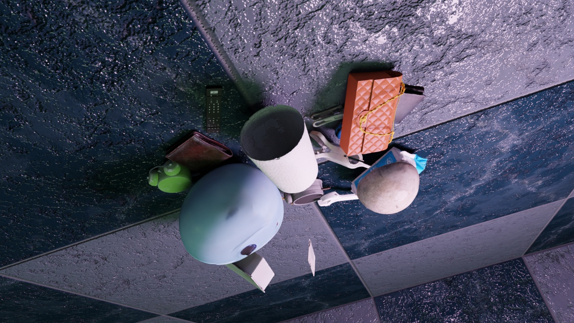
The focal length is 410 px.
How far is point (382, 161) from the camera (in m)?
1.14
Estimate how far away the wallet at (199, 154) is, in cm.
93.7
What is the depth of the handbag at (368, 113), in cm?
86.3
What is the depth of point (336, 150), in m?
0.94
